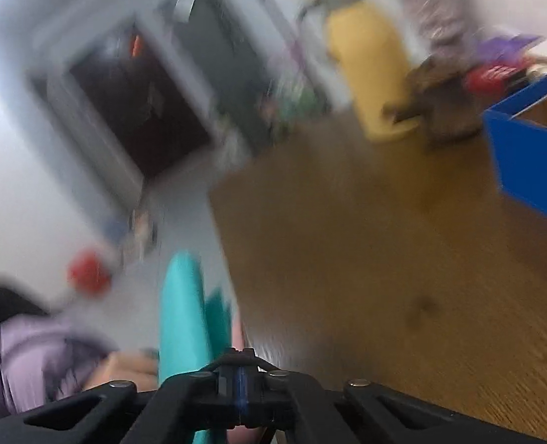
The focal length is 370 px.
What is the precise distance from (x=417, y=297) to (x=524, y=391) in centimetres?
15.0

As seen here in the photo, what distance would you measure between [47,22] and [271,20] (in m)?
2.707

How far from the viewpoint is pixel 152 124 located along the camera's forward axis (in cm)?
382.5

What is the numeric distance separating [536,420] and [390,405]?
8.56 inches

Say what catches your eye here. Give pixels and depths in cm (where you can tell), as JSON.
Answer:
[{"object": "brown wooden counter", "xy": [419, 295], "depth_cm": 34.7}, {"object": "bag", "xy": [181, 316]}]

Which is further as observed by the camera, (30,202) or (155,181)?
(155,181)

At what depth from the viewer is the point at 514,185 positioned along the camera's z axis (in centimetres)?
36.6

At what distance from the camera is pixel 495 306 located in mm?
288

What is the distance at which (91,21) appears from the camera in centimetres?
323.7

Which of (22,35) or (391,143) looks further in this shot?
(22,35)

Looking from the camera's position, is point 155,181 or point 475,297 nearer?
point 475,297

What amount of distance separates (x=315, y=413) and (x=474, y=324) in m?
0.277

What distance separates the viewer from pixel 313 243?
1.682 ft

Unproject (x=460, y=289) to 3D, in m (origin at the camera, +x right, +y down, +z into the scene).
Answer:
(0.182, 0.060, 0.325)

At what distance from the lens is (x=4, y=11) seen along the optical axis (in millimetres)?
2258

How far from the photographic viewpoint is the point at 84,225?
252.5cm

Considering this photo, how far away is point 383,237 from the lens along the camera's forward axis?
44.6 centimetres

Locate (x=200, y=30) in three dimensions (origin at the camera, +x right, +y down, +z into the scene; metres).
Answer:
(-0.548, -1.562, 2.692)
